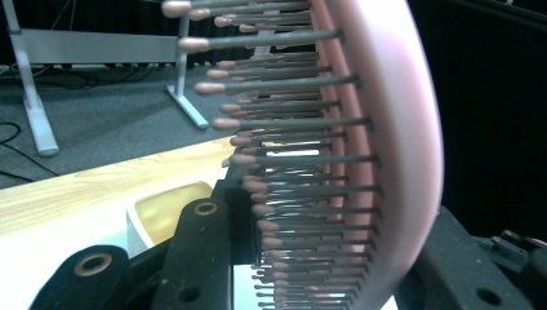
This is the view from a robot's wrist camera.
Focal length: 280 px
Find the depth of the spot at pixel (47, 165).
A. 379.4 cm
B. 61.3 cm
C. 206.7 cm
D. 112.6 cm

D

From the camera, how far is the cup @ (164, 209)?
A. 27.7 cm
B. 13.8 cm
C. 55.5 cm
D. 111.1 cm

A

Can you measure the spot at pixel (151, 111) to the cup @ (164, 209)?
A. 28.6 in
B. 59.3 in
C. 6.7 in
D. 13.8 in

B

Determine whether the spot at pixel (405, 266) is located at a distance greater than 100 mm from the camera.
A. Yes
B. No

B

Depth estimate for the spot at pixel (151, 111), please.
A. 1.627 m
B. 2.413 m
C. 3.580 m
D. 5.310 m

A

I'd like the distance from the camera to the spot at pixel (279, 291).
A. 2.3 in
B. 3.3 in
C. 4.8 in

B

